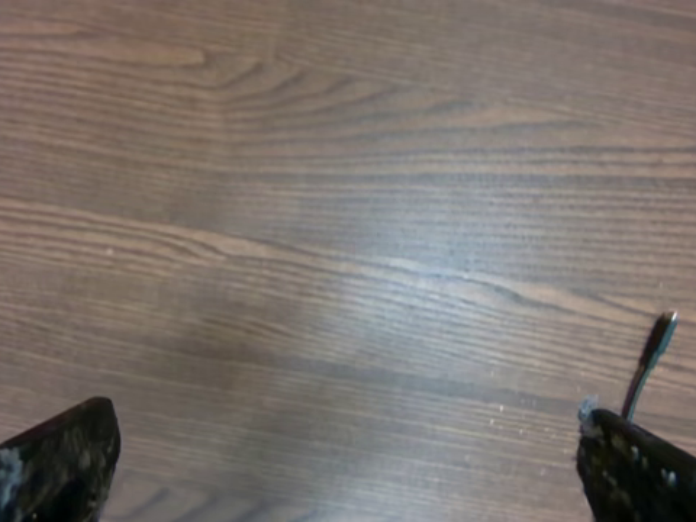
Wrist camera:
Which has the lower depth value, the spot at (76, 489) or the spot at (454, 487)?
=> The spot at (76, 489)
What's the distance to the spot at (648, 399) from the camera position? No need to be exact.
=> 12 inches
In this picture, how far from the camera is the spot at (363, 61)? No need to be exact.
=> 13 inches
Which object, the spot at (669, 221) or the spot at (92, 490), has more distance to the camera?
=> The spot at (669, 221)
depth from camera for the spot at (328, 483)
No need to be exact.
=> 12 inches
